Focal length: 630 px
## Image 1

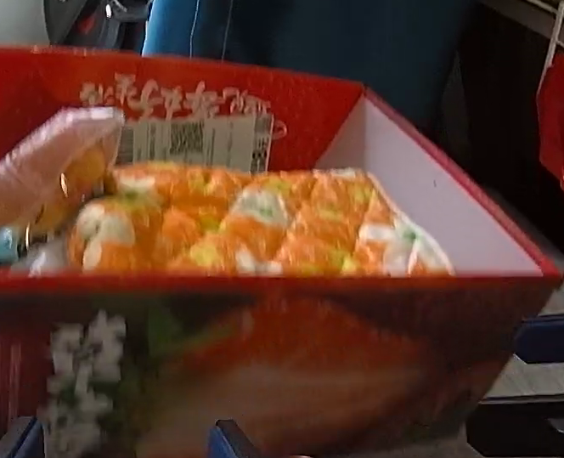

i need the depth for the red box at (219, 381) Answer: 252mm or so.
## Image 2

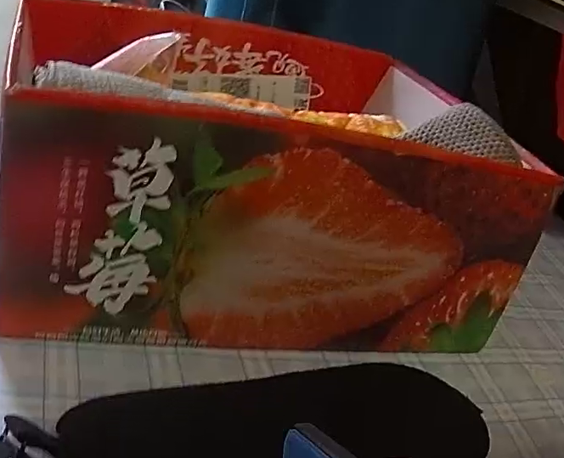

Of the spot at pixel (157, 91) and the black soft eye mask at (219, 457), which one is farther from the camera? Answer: The spot at pixel (157, 91) lies farther out.
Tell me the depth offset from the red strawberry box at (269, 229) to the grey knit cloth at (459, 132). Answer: 67mm behind.
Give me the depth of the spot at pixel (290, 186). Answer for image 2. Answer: Its depth is about 293mm.
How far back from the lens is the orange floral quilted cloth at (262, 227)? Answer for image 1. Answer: Maybe 336mm.
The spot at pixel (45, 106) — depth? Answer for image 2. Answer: Estimated at 238mm.
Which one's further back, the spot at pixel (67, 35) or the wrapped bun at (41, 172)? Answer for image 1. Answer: Probably the spot at pixel (67, 35).
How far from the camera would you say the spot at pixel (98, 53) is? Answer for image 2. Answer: Estimated at 446mm.
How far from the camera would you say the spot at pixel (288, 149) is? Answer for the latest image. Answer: I'd say 283mm.
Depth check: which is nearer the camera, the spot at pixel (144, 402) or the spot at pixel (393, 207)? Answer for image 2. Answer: I'd say the spot at pixel (144, 402).
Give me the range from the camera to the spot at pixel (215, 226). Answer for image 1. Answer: It's about 328mm away.
